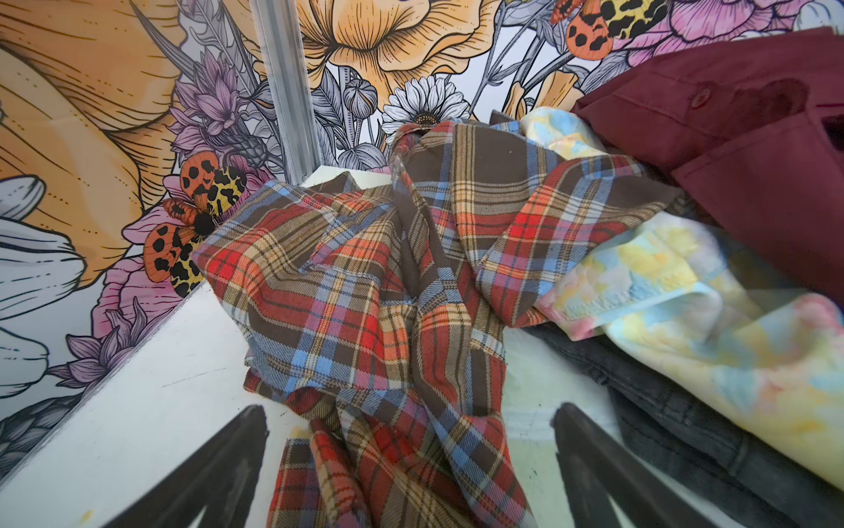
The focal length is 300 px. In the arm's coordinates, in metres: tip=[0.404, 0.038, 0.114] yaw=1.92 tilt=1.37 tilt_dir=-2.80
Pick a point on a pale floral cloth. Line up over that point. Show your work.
Pale floral cloth: pixel (681, 295)
Going straight down, the gripper lands at: (405, 485)
Error right in the picture ≈ 0.131 m
Error up in the picture ≈ 0.057 m
Picture right, in the arm's axes = (cos(yaw), sin(yaw)) = (cos(1.92), sin(1.92)) = (-0.342, 0.940)
Picture up, in the arm's axes = (-sin(yaw), cos(yaw)) = (-0.940, -0.342)
Move = error right * picture right + error up * picture up = 0.131 * (-0.342, 0.940) + 0.057 * (-0.940, -0.342) = (-0.098, 0.104) m
New position = tip + move = (0.404, 0.038) + (-0.098, 0.104) = (0.306, 0.142) m
Distance to move = sqrt((-0.098)^2 + 0.104^2) = 0.143 m
Lined up before the move (within 0.02 m)? 0.143 >= 0.02, so no
